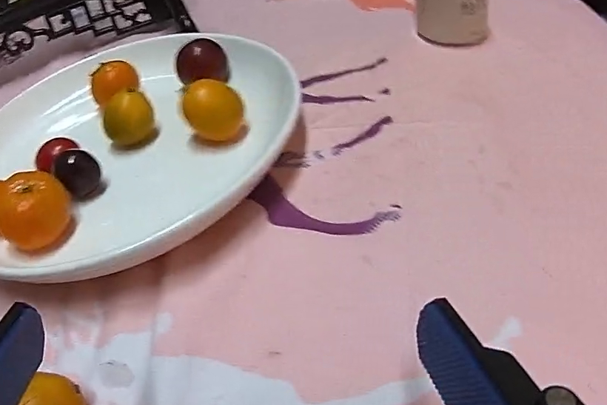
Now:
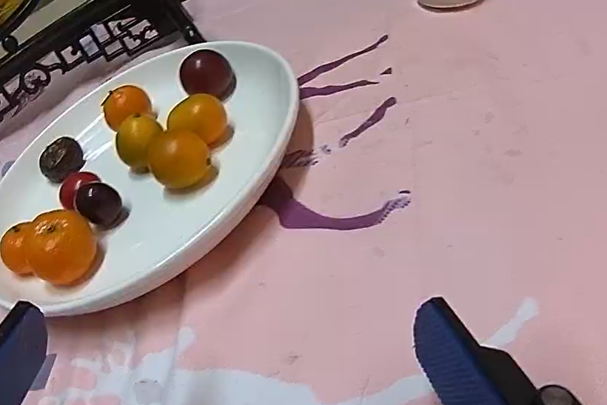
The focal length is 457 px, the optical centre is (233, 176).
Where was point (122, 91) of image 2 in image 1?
[114, 65]
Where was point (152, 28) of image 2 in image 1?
[146, 12]
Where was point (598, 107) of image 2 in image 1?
[584, 156]
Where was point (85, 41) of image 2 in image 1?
[76, 12]
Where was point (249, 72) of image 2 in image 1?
[249, 68]
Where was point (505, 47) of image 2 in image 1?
[500, 89]
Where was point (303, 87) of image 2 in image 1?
[302, 92]
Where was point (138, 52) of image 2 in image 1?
[127, 33]
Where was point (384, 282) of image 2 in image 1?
[372, 289]
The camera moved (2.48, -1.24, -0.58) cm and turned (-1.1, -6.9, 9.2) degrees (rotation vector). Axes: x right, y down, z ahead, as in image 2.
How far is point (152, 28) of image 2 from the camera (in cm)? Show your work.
Same point in image 1: (146, 12)
Lens distortion: too large to triangulate
Estimated depth ~ 51.1 cm
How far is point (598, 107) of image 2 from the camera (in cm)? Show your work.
Same point in image 1: (584, 156)
Lens distortion: too large to triangulate
Estimated depth ~ 18.6 cm
